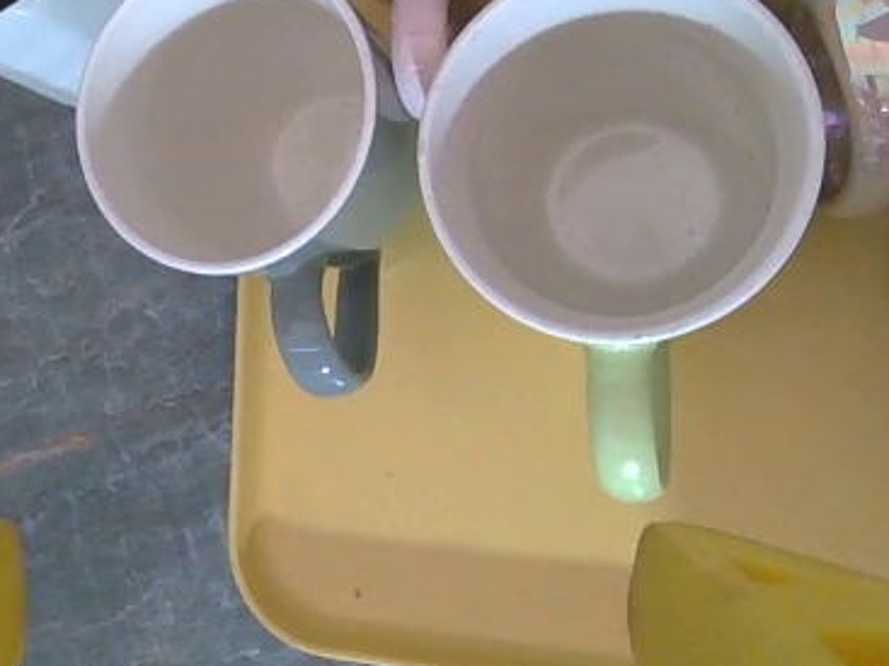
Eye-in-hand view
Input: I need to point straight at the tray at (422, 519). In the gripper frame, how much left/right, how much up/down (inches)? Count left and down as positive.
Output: -1.2, 5.9
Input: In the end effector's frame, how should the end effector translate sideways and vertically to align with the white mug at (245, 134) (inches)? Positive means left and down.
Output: 1.0, 1.4
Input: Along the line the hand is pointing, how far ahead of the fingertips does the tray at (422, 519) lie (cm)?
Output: 16.1
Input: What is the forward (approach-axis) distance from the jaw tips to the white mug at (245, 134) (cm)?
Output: 20.9
